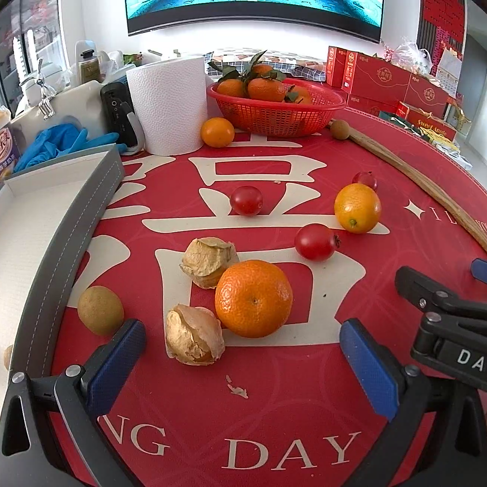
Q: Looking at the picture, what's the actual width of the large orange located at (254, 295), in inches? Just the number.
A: 1.3
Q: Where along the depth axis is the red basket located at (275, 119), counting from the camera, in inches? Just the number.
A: 7.8
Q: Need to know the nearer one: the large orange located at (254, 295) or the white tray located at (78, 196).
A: large orange
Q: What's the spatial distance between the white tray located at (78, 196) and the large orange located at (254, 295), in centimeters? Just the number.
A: 13.3
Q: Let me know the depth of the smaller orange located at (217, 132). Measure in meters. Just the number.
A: 0.196
